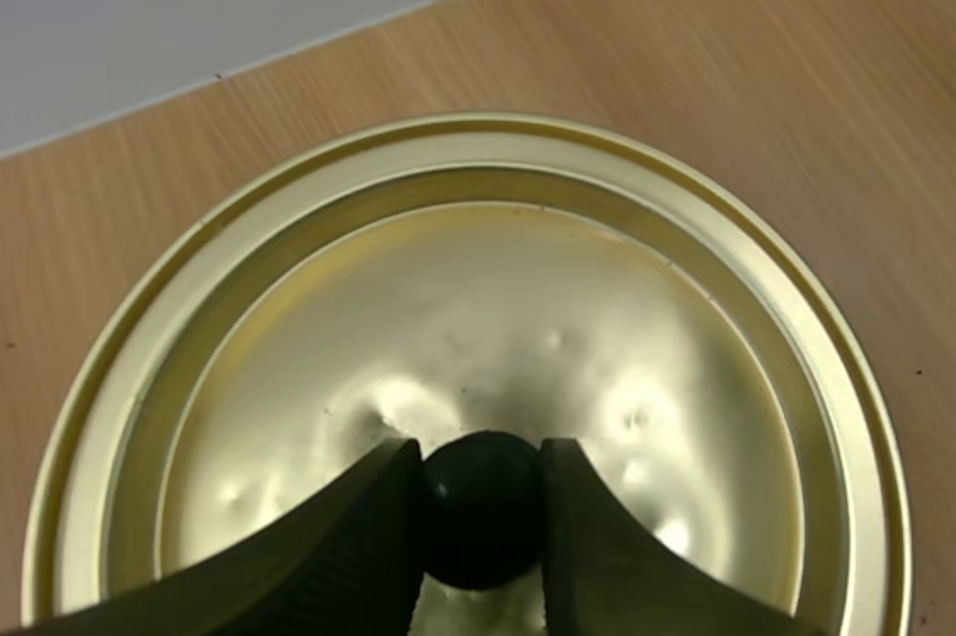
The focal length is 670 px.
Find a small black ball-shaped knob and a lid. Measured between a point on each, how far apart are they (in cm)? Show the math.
Small black ball-shaped knob: at (482, 478), depth ≈ 11.6 cm
Lid: at (432, 281), depth ≈ 15.3 cm
Offset across the image ≈ 3.9 cm
Depth offset = 15.3 - 11.6 = 3.7 cm
Straight-line distance = sqrt(offset across the image^2 + depth offset^2) = sqrt(3.9^2 + 3.7^2) = 5.4 cm
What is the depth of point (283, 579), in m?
0.070
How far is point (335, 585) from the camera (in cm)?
8.2
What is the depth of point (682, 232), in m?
0.148
